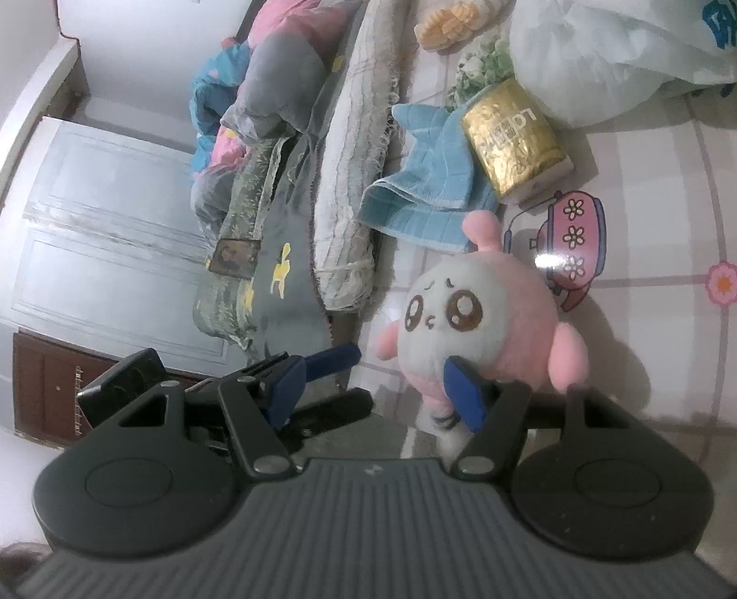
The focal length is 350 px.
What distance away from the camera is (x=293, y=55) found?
533 millimetres

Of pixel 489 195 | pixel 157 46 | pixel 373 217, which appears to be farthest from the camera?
pixel 157 46

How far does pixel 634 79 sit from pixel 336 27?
2.185ft

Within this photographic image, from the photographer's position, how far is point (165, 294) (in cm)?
231.1

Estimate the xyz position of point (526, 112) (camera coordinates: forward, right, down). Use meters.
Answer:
(0.182, 0.101, -0.120)

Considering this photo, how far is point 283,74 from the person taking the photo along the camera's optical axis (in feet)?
1.781

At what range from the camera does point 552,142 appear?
17.1 centimetres

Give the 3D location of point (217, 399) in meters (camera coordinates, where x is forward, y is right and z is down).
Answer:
(0.083, -0.040, 0.027)

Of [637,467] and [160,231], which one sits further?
[160,231]

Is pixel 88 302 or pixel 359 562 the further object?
pixel 88 302

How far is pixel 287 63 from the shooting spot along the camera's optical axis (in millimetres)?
535

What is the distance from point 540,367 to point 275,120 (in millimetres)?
699

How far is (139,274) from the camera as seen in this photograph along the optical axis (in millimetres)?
2196

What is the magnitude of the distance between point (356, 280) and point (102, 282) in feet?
8.596

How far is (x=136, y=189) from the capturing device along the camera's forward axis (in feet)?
7.063

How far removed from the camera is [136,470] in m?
0.049

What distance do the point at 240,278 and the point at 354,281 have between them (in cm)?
41.8

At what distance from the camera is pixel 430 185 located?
0.263 m

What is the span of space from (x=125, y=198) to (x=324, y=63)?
7.758 feet

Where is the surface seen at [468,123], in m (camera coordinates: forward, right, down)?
(0.218, 0.072, -0.127)

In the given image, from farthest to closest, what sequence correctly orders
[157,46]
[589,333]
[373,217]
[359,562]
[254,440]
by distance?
[157,46] → [373,217] → [589,333] → [254,440] → [359,562]

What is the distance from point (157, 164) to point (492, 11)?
2814mm

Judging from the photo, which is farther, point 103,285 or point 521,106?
point 103,285
